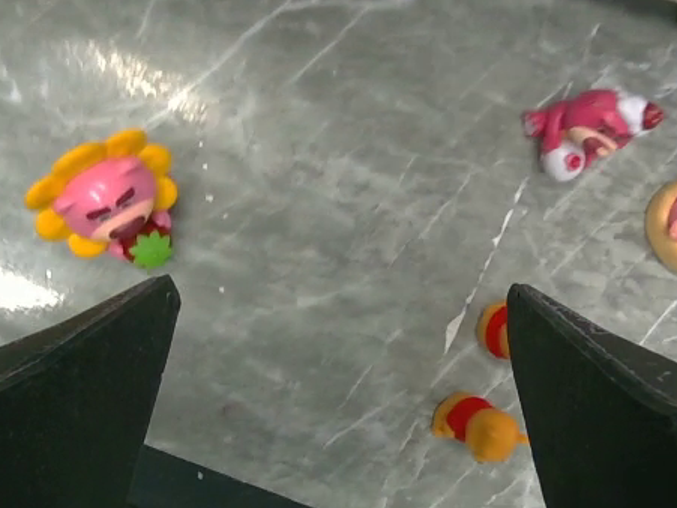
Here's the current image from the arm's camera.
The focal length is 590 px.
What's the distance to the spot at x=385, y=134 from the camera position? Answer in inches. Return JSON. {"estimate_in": 12.0}
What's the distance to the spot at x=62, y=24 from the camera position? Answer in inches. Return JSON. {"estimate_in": 10.2}
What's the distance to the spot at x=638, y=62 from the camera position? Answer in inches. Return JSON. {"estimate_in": 13.6}
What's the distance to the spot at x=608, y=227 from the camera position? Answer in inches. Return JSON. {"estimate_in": 13.7}
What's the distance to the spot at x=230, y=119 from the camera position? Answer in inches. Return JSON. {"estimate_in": 11.1}
